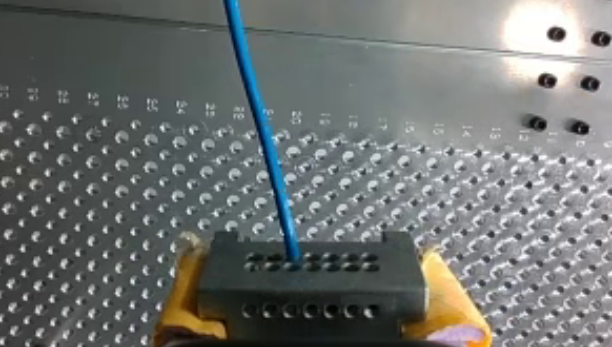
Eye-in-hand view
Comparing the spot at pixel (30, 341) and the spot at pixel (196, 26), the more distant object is the spot at pixel (30, 341).
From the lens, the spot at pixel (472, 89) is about 0.435 m away.
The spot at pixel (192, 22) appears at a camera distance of 0.420 m.
